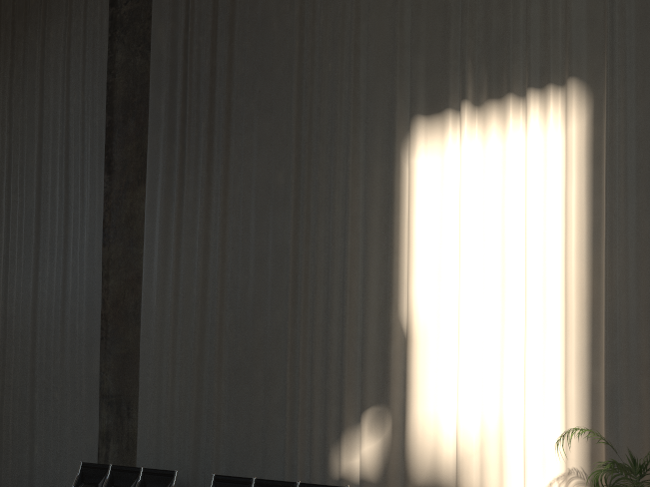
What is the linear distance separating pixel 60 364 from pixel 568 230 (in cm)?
762

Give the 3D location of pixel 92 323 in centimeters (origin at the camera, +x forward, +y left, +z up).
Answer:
(1199, 322, -110)

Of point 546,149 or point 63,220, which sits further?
point 63,220

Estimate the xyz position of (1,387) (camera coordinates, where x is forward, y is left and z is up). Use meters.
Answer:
(13.24, 5.03, -2.21)

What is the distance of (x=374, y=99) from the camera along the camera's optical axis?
9.37 meters

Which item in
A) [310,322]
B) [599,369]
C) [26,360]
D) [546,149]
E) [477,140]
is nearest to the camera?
[599,369]

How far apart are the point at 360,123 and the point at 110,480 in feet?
16.4

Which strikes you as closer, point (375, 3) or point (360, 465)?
point (360, 465)

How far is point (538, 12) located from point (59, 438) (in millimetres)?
8304

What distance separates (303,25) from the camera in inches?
403

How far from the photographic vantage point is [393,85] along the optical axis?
9226mm

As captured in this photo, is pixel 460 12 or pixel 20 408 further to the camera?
pixel 20 408

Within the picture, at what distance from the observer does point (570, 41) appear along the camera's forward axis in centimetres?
807

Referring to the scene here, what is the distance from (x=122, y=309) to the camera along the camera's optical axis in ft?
38.9

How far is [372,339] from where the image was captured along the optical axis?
888 cm

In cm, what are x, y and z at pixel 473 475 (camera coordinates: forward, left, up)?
(796, -138, -213)

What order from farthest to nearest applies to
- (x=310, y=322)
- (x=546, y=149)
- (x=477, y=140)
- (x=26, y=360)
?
(x=26, y=360) > (x=310, y=322) > (x=477, y=140) > (x=546, y=149)

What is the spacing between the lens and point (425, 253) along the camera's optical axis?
28.5ft

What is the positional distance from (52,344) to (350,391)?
5.47m

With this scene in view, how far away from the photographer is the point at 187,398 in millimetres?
10552

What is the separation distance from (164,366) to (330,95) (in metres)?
3.93

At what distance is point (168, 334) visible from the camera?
10.8m

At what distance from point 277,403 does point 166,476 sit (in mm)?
1488
